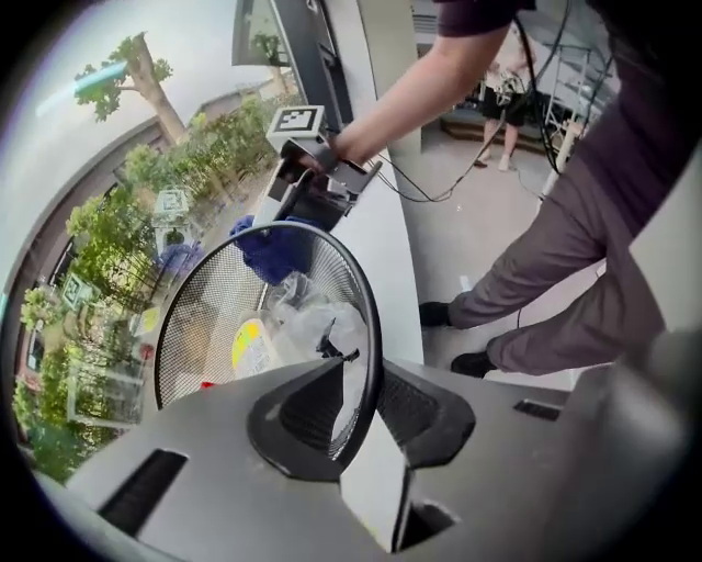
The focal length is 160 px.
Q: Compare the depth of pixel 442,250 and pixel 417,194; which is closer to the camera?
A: Pixel 442,250
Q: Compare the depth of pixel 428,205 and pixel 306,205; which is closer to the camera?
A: Pixel 306,205
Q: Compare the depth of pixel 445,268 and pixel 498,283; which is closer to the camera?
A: Pixel 498,283
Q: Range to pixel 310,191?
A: 20.2 centimetres
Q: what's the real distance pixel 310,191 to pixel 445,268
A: 78.6 centimetres
